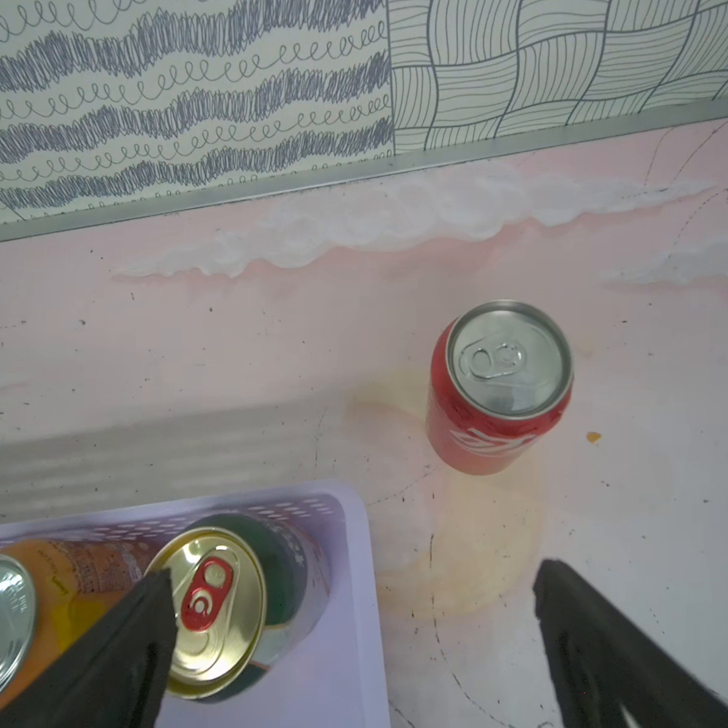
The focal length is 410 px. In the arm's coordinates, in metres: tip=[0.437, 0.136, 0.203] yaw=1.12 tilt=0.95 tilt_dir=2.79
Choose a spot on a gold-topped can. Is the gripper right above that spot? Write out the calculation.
Gold-topped can: at (250, 571)
Where the gripper would land: (393, 584)
Offset right in the image ≈ -0.050 m
Offset up in the image ≈ 0.003 m
Image right, in the arm's axes = (cos(yaw), sin(yaw)) = (cos(1.12), sin(1.12)) = (0.436, 0.900)
Image up, in the arm's axes = (-sin(yaw), cos(yaw)) = (-0.900, 0.436)
Move = offset right × image right + offset up × image up = -0.050 × (0.436, 0.900) + 0.003 × (-0.900, 0.436) = (-0.025, -0.044) m
Goal = tip + move = (0.437, 0.136) + (-0.025, -0.044) = (0.412, 0.092) m
Distance to move = √((-0.025)² + (-0.044)²) = 0.051 m
Lined up (within 0.02 m)? 0.051 ≥ 0.02, so no
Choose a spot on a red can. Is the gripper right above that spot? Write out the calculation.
Red can: at (502, 363)
Where the gripper would land: (393, 584)
Offset right in the image ≈ 0.057 m
Offset up in the image ≈ 0.083 m
Image right, in the arm's axes = (cos(yaw), sin(yaw)) = (cos(1.12), sin(1.12)) = (0.436, 0.900)
Image up, in the arm's axes = (-sin(yaw), cos(yaw)) = (-0.900, 0.436)
Move = offset right × image right + offset up × image up = 0.057 × (0.436, 0.900) + 0.083 × (-0.900, 0.436) = (-0.050, 0.087) m
Goal = tip + move = (0.437, 0.136) + (-0.050, 0.087) = (0.387, 0.223) m
Distance to move = √((-0.050)² + 0.087²) = 0.100 m
Lined up (within 0.02 m)? 0.100 ≥ 0.02, so no
